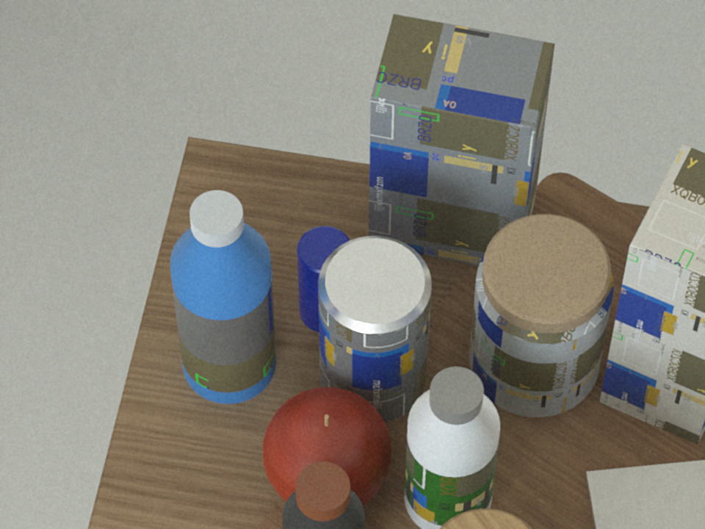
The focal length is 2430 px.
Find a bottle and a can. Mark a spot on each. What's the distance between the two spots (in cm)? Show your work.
Bottle: pixel (224, 302), depth ≈ 140.2 cm
Can: pixel (375, 322), depth ≈ 139.7 cm
Gap across the image ≈ 8.8 cm
Depth gap = 140.2 − 139.7 = 0.5 cm
Distance = √(gap across the image² + depth gap²) = √(8.8² + 0.5²) = 8.8 cm
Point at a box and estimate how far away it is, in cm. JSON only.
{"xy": [455, 135], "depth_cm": 143.7}
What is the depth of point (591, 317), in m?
1.417
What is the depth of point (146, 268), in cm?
258.7
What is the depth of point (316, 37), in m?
2.742
